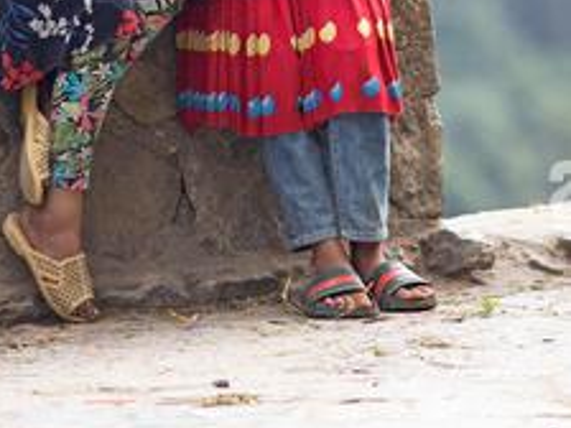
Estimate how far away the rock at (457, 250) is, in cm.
977.1
